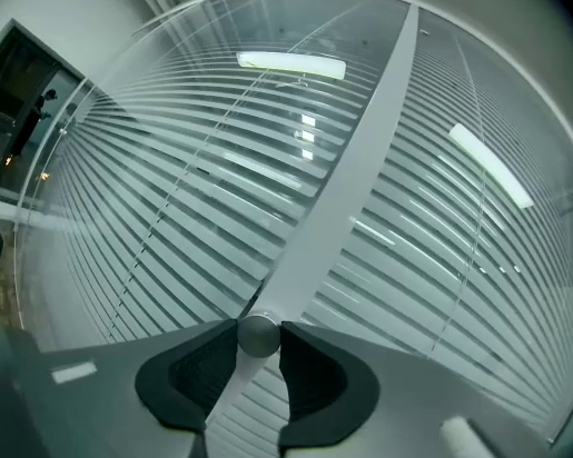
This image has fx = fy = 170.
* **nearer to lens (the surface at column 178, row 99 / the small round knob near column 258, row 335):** The small round knob near column 258, row 335
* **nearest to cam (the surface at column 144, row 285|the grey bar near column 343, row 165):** The grey bar near column 343, row 165
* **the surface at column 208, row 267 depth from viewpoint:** 15.7 cm
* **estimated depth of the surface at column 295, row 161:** 17.3 cm
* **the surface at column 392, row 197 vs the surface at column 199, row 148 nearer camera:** The surface at column 392, row 197
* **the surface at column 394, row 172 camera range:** 15.5 cm
